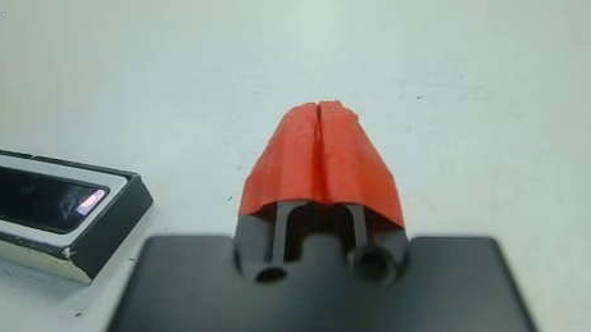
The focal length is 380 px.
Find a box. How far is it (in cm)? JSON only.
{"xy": [74, 251], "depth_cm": 15.6}
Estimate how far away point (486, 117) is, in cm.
22.6
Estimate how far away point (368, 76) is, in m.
0.275
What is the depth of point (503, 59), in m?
0.275
